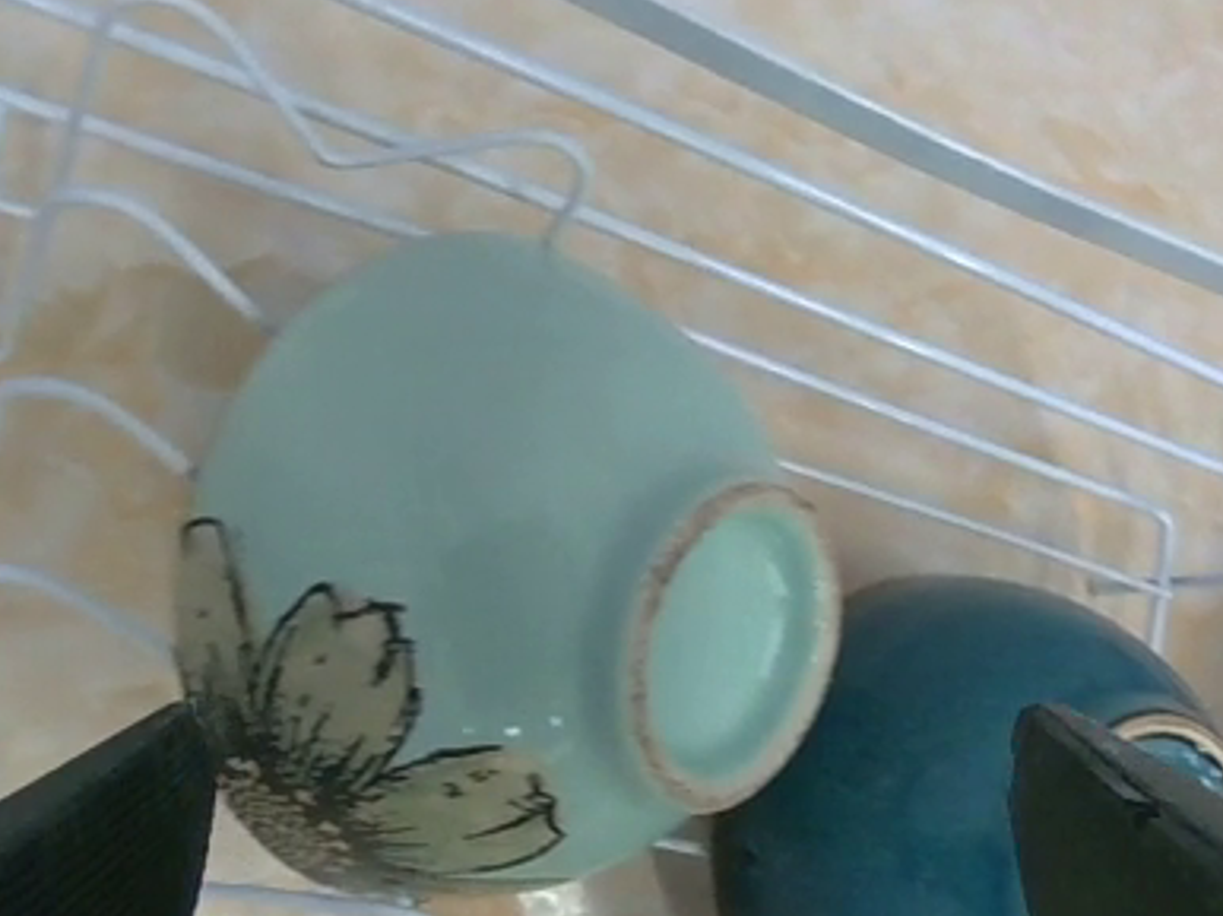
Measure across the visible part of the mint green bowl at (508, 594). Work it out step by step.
Physical span ~ 10.0 cm
Edges: (331, 289), (623, 856)
Span in pixels = sqrt((623 - 331)**2 + (856 - 289)**2) = 638 px
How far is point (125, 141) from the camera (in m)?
0.284
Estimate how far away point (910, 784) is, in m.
0.261
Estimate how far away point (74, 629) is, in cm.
27.1
